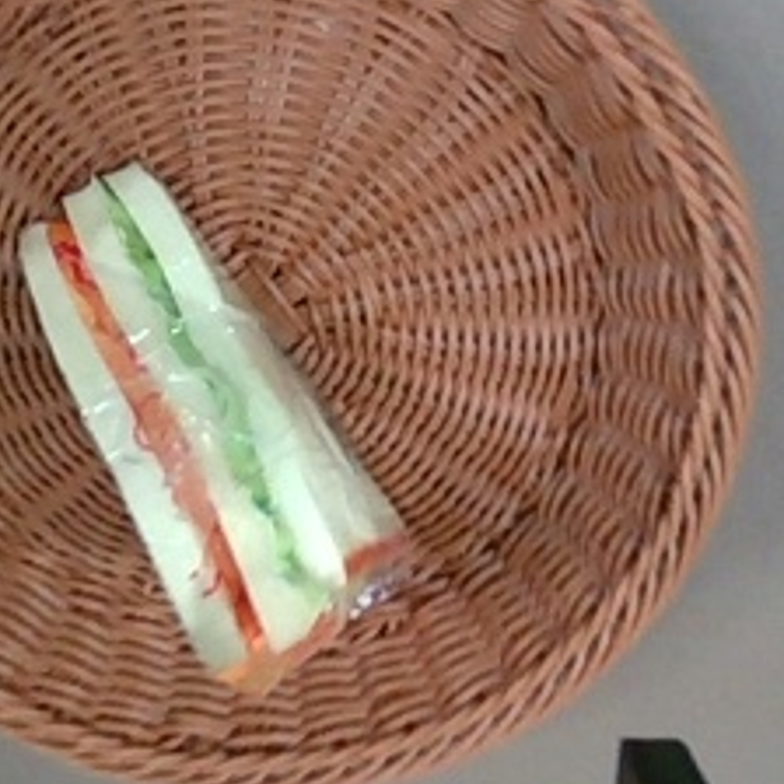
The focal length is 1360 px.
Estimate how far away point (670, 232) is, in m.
0.38
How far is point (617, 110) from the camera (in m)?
0.37
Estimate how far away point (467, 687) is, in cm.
42.0
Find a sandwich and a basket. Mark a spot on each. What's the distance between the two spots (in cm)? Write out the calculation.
Sandwich: pixel (208, 432), depth ≈ 35.2 cm
Basket: pixel (526, 134), depth ≈ 40.4 cm
Gap in the image plane ≈ 12.3 cm
Depth gap = 40.4 - 35.2 = 5.2 cm
Straight-line distance = √(gap in the image plane² + depth gap²) = √(12.3² + 5.2²) = 13.4 cm
